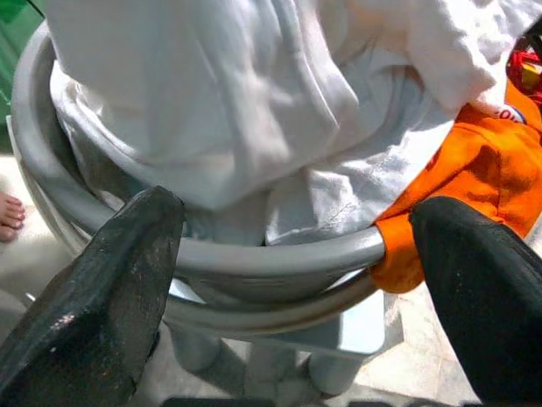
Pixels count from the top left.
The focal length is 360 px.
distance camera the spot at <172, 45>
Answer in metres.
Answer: 0.135 m, roughly.
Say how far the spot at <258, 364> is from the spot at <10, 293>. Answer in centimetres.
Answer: Just about 53.1 cm.
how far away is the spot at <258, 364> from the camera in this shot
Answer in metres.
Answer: About 0.666 m.
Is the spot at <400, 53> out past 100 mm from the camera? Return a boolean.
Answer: true
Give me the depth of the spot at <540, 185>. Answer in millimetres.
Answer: 170 mm.
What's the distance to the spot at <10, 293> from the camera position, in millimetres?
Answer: 717 mm, roughly.
